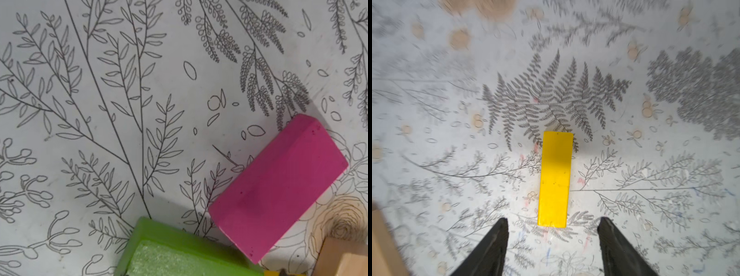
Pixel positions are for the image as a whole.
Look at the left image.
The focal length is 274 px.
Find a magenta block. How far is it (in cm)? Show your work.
Pixel: (277, 187)
Opposite edges: (229, 238), (328, 135)
Span in pixels = √((328 − 229)² + (238 − 135)²) = 143 px
Actual span ≈ 6.0 cm
Distance from the camera = focal length × actual span ÷ span in pixels = 274 × 6.0 ÷ 143 = 11.5 cm
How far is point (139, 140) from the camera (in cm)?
11.4
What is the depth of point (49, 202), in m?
0.11
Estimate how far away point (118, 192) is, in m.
0.12
